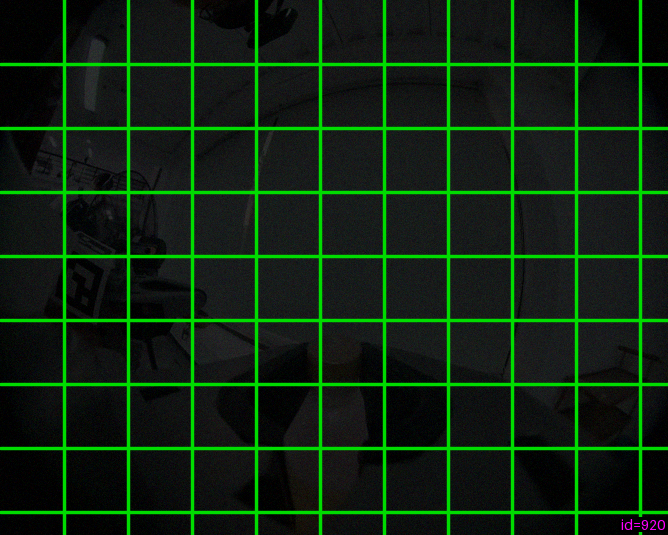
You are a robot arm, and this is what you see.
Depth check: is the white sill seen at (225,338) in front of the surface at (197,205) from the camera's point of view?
yes
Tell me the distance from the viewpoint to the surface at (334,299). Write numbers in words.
eighty-four centimetres
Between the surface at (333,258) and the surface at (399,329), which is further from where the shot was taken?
the surface at (333,258)
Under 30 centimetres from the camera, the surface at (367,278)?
no
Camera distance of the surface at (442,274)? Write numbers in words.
sixty-six centimetres
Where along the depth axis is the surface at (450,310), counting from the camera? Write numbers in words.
sixty-four centimetres
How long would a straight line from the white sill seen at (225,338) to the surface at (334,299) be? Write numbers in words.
one hundred nine centimetres
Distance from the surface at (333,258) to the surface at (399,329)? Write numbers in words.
fifty centimetres
